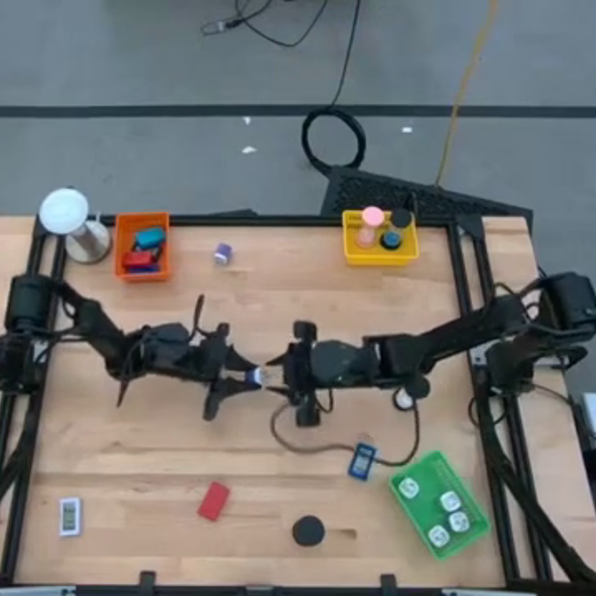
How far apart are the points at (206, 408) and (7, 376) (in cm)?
34.6
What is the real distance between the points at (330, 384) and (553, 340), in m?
0.322
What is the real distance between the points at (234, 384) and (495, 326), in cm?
45.0
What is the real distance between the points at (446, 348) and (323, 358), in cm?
17.3
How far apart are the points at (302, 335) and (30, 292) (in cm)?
43.1
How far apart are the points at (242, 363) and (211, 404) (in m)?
0.111
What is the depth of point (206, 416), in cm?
91.8
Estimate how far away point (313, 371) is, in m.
0.842
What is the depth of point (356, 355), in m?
0.761
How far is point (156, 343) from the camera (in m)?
0.867
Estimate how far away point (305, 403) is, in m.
0.885
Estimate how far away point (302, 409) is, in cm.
86.0
